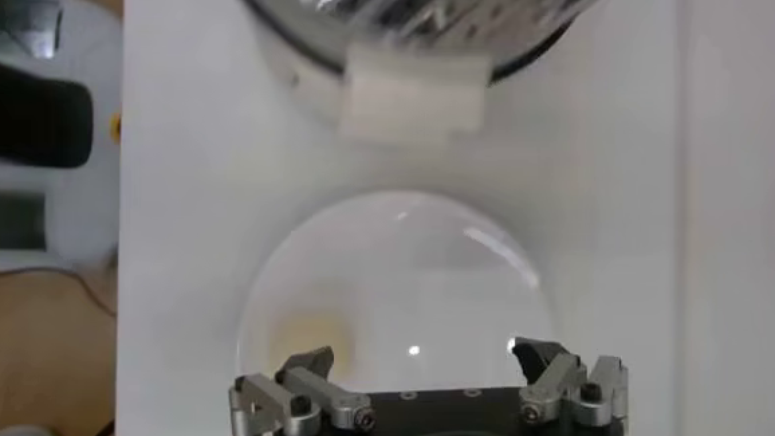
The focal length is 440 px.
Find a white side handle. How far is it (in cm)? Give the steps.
Position in the image: (412, 103)
Edge pixels: (342, 89), (484, 104)
Span in the image = √((484 - 342)² + (104 - 89)²) = 143 px
Physical span ≈ 9.2 cm
Distance = focal length · physical span / span in the image = 440 · 9.2 / 143 = 28.3 cm
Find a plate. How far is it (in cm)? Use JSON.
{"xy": [398, 263], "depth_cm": 46.4}
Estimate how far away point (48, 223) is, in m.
0.839
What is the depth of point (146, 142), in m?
0.424
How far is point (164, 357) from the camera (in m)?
0.425
